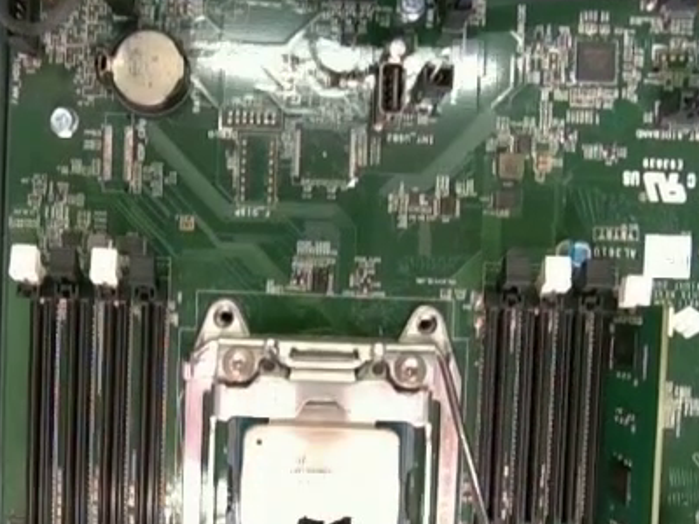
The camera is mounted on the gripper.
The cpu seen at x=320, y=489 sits 18.4 cm from the camera.
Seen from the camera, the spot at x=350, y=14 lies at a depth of 20.0 cm.
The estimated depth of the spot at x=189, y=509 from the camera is 18.6 cm.
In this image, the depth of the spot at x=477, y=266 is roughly 19.8 cm.
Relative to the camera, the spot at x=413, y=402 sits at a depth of 18.8 cm.
